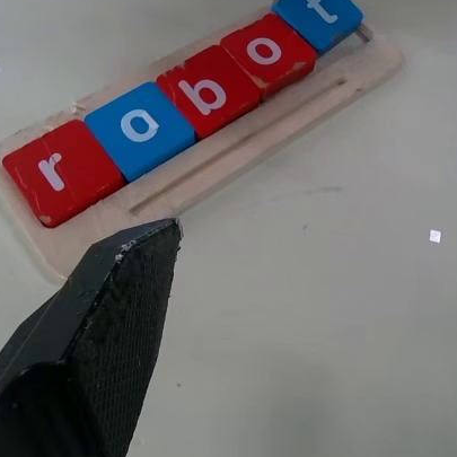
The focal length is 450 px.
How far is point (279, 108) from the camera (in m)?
0.18
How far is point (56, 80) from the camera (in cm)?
16.6
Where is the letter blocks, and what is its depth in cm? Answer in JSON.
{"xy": [186, 99], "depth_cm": 16.7}
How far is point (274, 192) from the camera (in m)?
0.17
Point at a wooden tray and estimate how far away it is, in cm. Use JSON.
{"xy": [306, 112], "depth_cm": 18.2}
